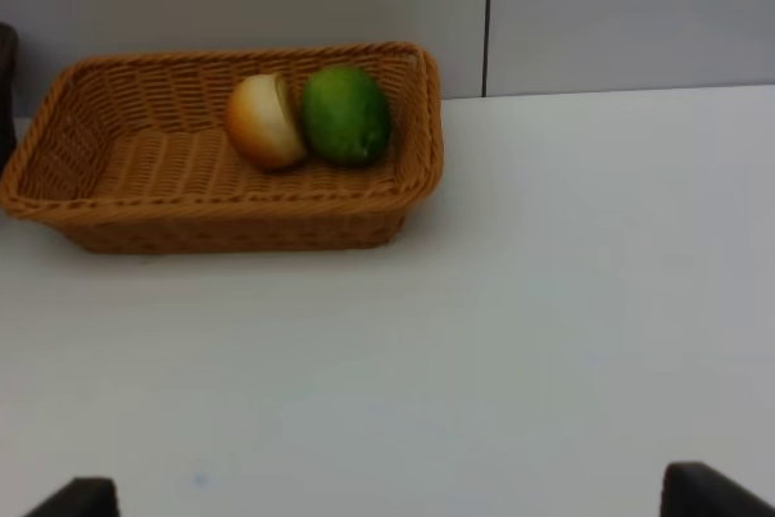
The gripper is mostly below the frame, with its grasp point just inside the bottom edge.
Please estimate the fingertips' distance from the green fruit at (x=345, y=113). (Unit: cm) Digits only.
43.5
